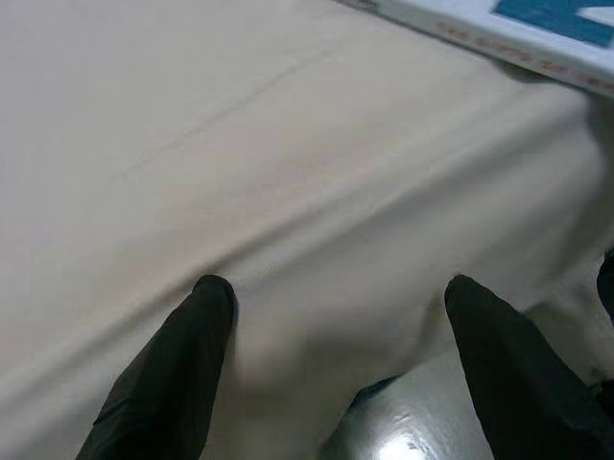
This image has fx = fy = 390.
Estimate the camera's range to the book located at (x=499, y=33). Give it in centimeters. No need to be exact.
It's roughly 14 centimeters from the lens.
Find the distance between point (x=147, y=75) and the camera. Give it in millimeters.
152 millimeters.
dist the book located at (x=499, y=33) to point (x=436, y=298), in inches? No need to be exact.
Just about 4 inches.
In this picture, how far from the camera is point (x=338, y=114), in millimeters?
Close to 135 millimeters.
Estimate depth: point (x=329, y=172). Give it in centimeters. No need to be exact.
It's about 13 centimeters away.
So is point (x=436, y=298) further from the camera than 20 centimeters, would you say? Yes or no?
No
